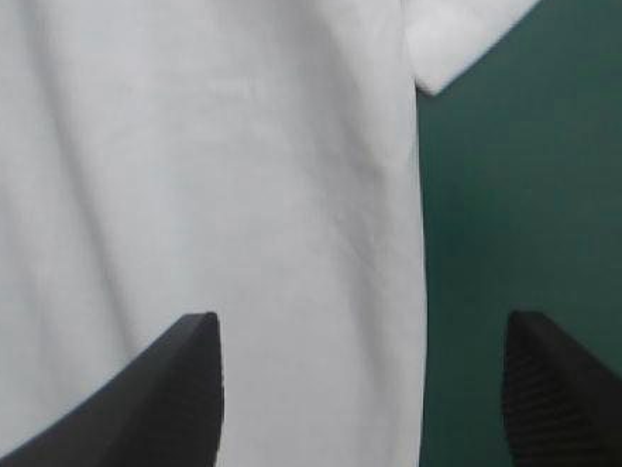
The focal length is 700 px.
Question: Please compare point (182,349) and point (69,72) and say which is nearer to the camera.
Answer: Should be point (182,349).

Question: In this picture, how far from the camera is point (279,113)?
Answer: Roughly 25.3 cm from the viewpoint.

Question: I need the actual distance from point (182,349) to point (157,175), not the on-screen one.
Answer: They're about 16.4 cm apart.

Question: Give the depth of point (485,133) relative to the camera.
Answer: Close to 24.5 cm.

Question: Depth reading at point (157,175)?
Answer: It's 26.0 cm away.

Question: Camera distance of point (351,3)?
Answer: The camera is 23.7 cm from point (351,3).

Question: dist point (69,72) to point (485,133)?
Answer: It comes to 15.4 cm.

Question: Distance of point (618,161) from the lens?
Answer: About 24.0 cm.

